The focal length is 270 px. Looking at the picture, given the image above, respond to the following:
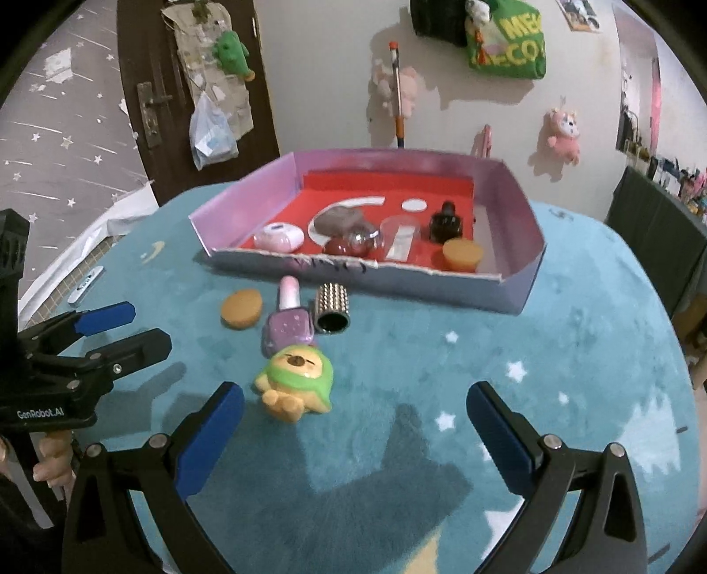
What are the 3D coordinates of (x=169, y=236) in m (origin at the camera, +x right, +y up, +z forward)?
(-0.317, 0.121, 0.377)

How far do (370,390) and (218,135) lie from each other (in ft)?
3.398

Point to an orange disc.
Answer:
(241,308)

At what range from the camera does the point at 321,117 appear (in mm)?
1098

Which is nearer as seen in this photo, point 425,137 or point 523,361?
point 523,361

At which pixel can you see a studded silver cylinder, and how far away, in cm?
(332, 307), 18.6 cm

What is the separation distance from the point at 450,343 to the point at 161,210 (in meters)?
0.686

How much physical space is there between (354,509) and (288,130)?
1.538 meters

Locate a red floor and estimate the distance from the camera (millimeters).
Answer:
(449, 190), 327 millimeters

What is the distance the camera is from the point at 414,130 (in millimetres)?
1022

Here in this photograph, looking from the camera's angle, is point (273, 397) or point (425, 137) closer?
point (273, 397)

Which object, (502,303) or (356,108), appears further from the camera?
(356,108)

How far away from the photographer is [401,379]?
6.58 inches

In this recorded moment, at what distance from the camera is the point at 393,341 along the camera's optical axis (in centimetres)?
18.9

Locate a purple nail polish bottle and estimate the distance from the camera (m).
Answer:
[288, 322], 0.185 m

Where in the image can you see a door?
(146, 88)

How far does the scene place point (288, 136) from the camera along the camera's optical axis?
3.989ft

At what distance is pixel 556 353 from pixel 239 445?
0.230 meters

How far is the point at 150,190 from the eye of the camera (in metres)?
0.614

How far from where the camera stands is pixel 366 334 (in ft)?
0.642

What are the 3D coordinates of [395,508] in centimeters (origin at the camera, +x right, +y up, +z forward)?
(2.2, -10.5, 11.1)

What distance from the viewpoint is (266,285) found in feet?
0.807
